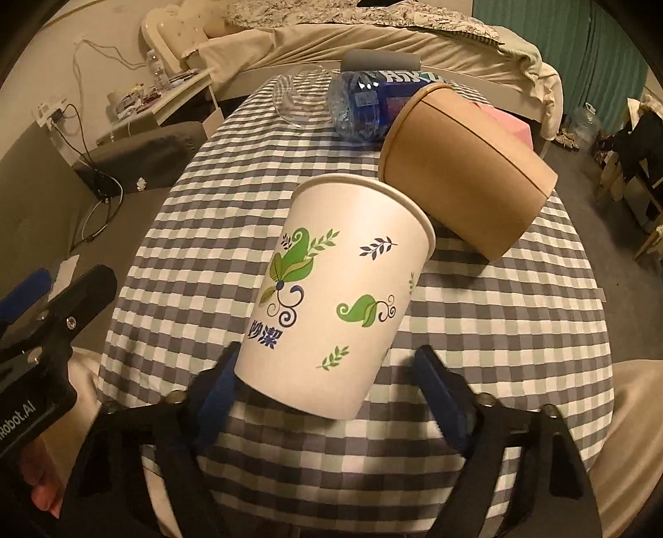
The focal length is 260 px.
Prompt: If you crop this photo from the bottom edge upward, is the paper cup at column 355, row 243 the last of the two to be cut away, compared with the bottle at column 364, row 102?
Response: no

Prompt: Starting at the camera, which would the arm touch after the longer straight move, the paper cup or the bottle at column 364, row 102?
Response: the bottle

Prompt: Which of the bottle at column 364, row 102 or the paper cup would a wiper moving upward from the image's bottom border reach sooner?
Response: the paper cup

